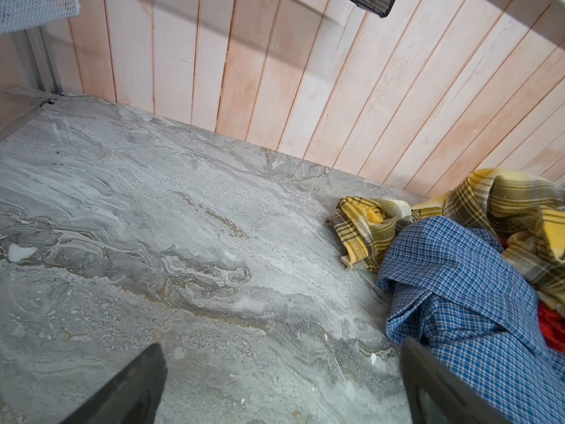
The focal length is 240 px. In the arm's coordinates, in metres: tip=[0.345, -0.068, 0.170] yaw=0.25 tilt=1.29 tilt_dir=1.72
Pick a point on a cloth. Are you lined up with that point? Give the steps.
Cloth: at (367, 221)
Spot straight below the gripper: (220, 423)
Error right in the picture ≈ 0.176 m
Error up in the picture ≈ 0.224 m
Picture right, in the arm's axes = (cos(yaw), sin(yaw)) = (cos(0.25), sin(0.25)) = (0.969, 0.247)
Picture up, in the arm's axes = (-sin(yaw), cos(yaw)) = (-0.247, 0.969)
Move = error right × picture right + error up × picture up = 0.176 × (0.969, 0.247) + 0.224 × (-0.247, 0.969) = (0.115, 0.261) m
Goal = tip + move = (0.345, -0.068) + (0.115, 0.261) = (0.460, 0.193) m
Distance to move = √(0.115² + 0.261²) = 0.285 m
Lined up (within 0.02 m)? 0.285 ≥ 0.02, so no
